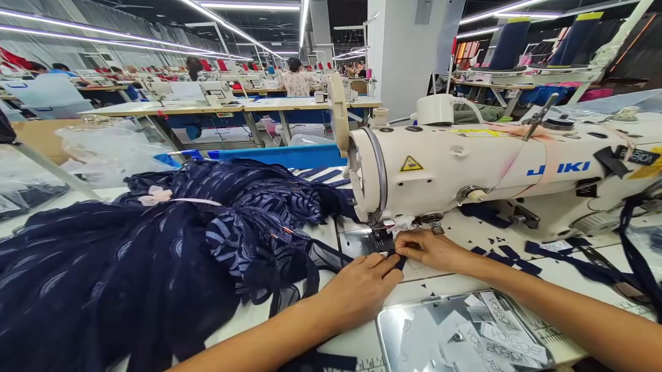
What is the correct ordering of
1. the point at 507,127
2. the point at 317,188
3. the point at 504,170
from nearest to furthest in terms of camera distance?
1. the point at 504,170
2. the point at 507,127
3. the point at 317,188

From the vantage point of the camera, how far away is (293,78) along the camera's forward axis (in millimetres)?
2727

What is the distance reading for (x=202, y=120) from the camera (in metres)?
1.91

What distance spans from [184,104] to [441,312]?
249.0cm

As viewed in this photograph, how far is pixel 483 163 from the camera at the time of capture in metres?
0.17

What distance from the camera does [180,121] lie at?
6.276 feet

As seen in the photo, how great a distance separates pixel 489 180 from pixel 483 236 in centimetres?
23.0

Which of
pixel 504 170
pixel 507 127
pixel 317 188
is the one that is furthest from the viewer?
pixel 317 188

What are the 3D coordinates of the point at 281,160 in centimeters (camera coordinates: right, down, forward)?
(-17.8, -12.8, 81.1)

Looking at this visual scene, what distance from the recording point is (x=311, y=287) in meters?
0.26

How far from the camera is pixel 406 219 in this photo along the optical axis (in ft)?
0.74

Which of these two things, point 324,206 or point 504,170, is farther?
point 324,206

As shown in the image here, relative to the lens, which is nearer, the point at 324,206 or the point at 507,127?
the point at 507,127

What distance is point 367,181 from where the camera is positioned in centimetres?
17.3

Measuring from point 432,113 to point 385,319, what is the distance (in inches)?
12.73

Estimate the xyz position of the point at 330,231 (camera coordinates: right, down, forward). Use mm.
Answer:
(1, 109, 381)

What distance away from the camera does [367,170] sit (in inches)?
6.73

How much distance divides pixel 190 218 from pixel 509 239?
0.51 meters

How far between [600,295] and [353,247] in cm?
33.8

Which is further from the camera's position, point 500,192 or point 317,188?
point 317,188

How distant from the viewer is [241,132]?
2.45 meters

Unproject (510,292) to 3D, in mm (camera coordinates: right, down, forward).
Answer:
(203, 160, 207)

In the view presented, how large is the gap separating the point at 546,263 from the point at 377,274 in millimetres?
267
